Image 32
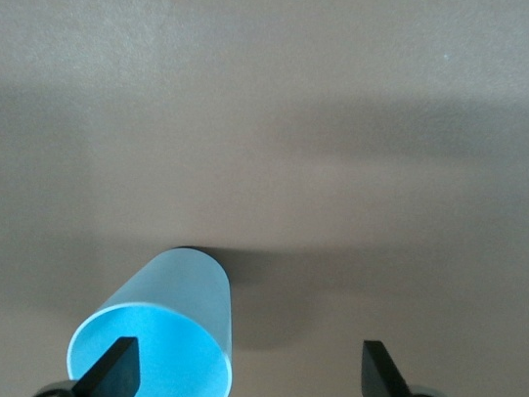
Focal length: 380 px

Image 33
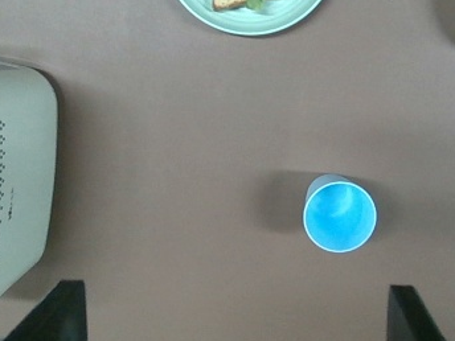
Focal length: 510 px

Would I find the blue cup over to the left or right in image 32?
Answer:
Left.
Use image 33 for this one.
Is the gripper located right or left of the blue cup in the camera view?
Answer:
Left.
